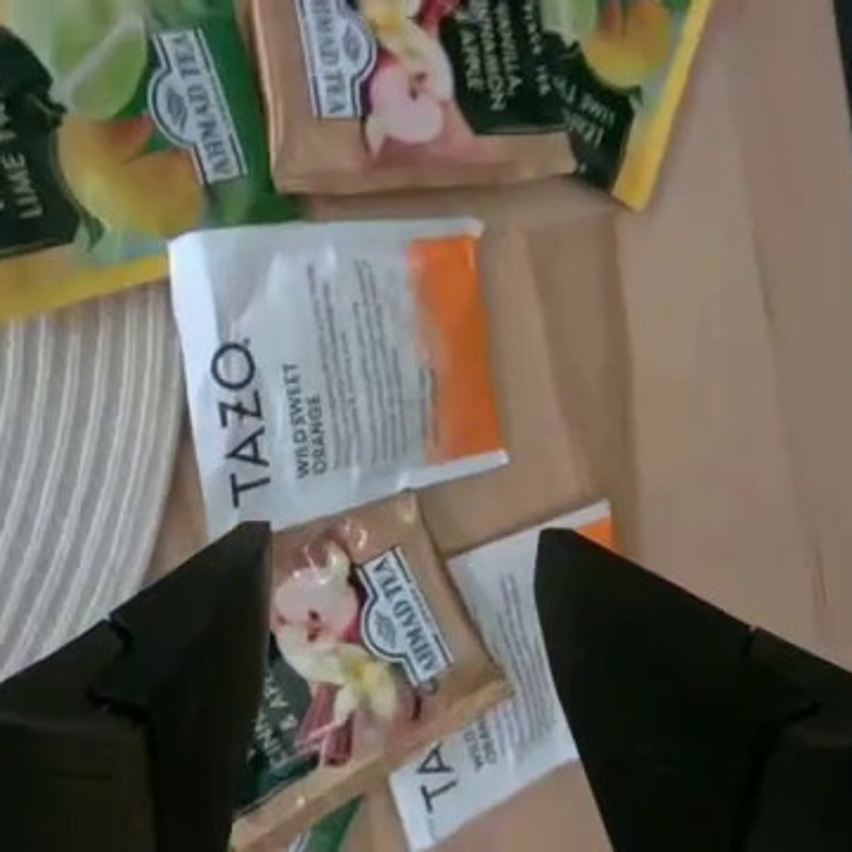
To land on the white-and-orange packet located at (x=334, y=368), should the brown packet located at (x=358, y=637) move up or down on screen? Answer: up
Is the white-and-orange packet located at (x=334, y=368) located right of the jaws in this frame? Write 1 for yes and 0 for no. Answer: 0
Will the fingertips go beyond the white-and-orange packet located at (x=334, y=368) if the gripper is pushed forward 10 cm? Write 1 for yes and 0 for no. Answer: 1
